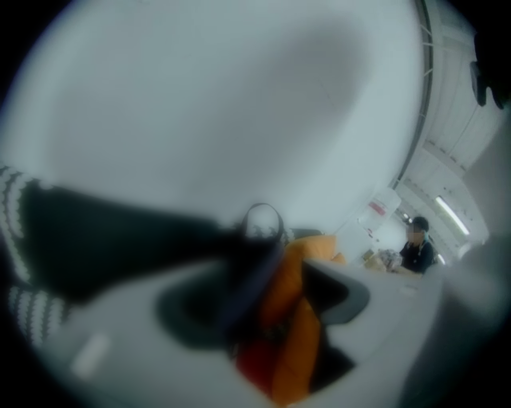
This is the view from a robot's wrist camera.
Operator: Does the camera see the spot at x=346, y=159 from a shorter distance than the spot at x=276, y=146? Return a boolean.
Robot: False
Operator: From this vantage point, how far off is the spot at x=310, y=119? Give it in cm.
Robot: 23.1
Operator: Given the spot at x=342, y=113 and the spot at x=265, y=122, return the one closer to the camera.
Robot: spot at x=265, y=122
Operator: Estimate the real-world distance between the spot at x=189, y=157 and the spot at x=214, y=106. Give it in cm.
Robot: 9.4
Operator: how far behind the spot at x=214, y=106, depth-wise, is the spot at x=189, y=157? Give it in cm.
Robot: 3.3
